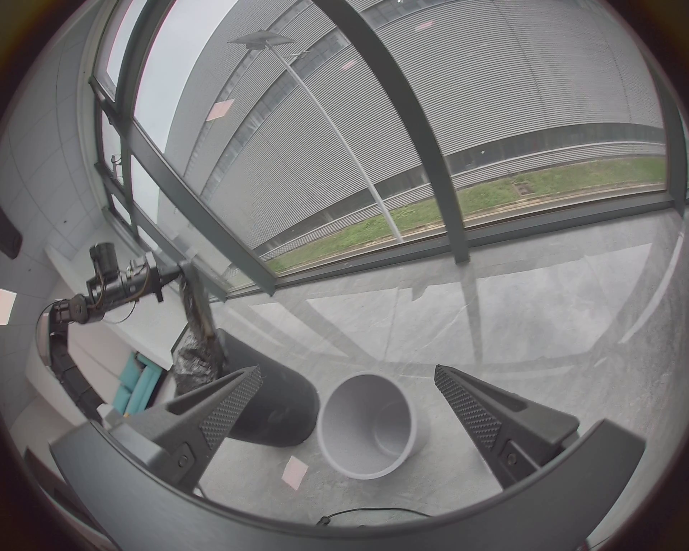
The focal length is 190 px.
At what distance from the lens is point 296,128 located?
1.860ft

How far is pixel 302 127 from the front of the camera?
56.3 centimetres
